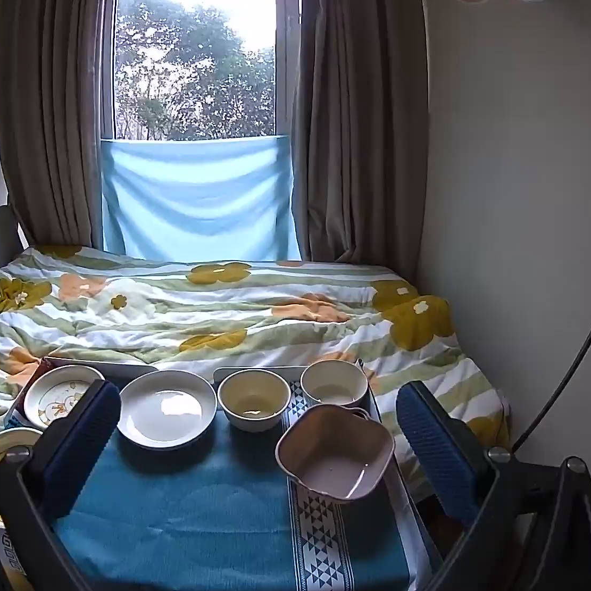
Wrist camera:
The physical width of the cream bowl seen at (254, 399) comes out to 11.2 cm.
Of the two, the blue cloth and the pink square bowl seen at (336, 453), the one nearest the camera is the blue cloth.
Of the cream bowl seen at (254, 399) and the flowered quilt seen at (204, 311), the camera is closer to the cream bowl.
The white cup is at a depth of 56.0 cm.
